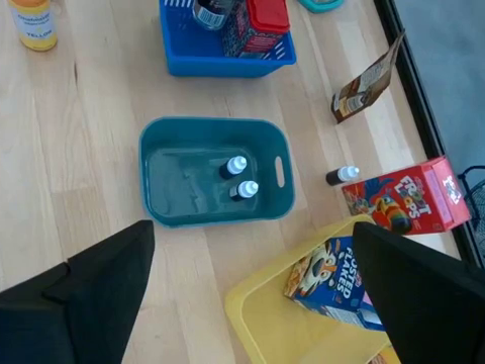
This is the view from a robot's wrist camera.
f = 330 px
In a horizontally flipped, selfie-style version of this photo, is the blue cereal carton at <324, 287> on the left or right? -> left
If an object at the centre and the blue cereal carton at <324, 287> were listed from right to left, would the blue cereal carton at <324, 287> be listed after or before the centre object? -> before
